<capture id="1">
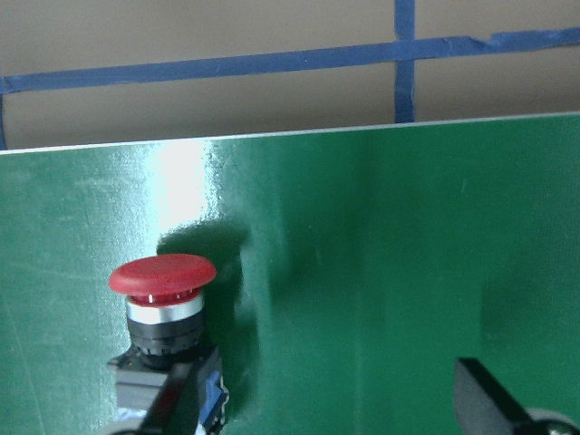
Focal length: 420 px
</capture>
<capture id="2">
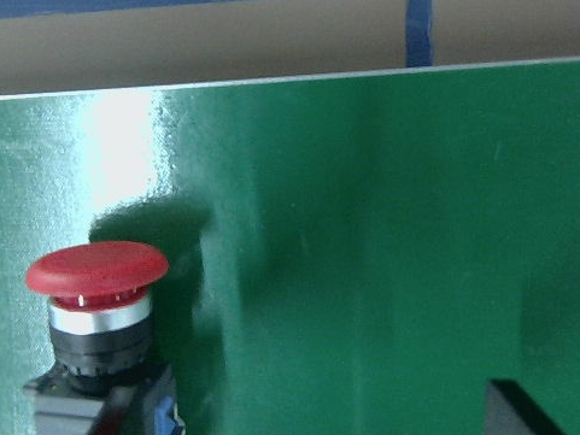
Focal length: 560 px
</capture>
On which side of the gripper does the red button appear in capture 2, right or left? left
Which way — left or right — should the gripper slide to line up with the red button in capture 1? left
